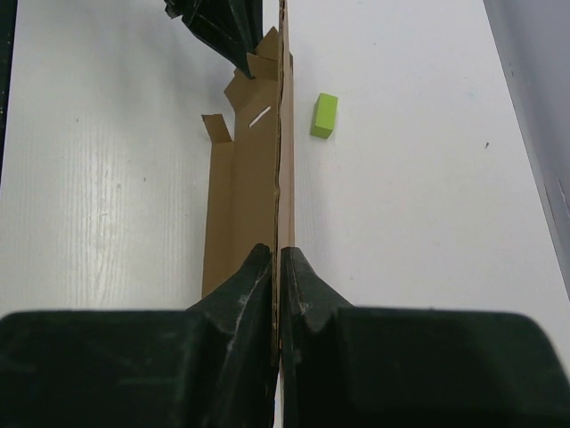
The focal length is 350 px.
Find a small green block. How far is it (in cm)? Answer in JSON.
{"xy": [325, 107], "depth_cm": 44.6}
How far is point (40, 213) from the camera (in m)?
0.366
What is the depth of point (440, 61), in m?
0.541
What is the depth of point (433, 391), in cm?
2.9
